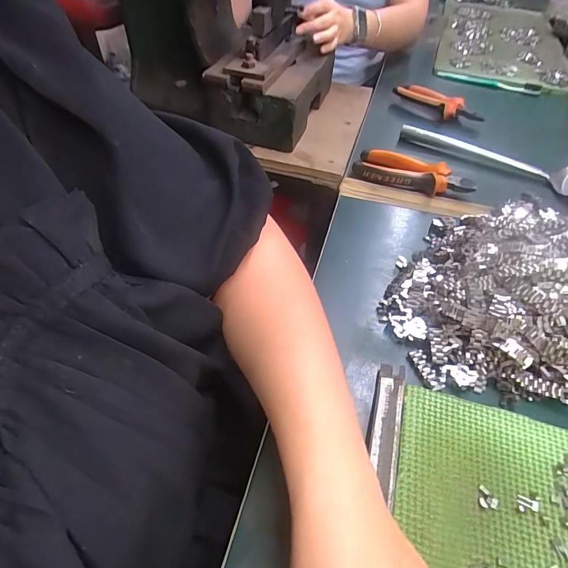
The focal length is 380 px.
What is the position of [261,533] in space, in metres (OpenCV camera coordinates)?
(-0.014, 0.157, 0.242)

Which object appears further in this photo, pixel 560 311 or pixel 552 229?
pixel 552 229

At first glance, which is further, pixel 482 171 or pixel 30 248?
pixel 482 171

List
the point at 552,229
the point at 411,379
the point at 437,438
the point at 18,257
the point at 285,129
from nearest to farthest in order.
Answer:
the point at 18,257, the point at 437,438, the point at 411,379, the point at 552,229, the point at 285,129

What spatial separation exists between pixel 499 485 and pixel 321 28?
70.6 centimetres

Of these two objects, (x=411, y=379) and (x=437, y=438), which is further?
(x=411, y=379)

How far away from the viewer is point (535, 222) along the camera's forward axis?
0.437m

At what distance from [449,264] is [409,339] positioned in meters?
0.100

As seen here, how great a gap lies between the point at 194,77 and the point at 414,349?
21.24 inches

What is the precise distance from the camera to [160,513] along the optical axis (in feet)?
0.585

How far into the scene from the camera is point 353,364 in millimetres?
335

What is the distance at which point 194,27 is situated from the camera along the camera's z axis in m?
0.559

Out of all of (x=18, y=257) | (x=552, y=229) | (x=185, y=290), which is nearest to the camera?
(x=18, y=257)

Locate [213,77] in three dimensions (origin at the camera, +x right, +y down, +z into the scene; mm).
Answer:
(-97, -285, 531)

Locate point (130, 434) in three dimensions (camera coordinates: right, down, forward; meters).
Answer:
(-0.071, 0.069, 0.177)

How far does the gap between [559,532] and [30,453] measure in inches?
12.19

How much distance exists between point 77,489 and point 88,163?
0.485 ft

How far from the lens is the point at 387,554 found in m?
0.178

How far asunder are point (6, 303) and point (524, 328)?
0.357 m

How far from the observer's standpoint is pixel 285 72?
0.600m

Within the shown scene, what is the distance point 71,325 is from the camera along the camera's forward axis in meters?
0.171

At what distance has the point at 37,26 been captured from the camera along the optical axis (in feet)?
0.589

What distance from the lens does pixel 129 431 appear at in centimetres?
17.7
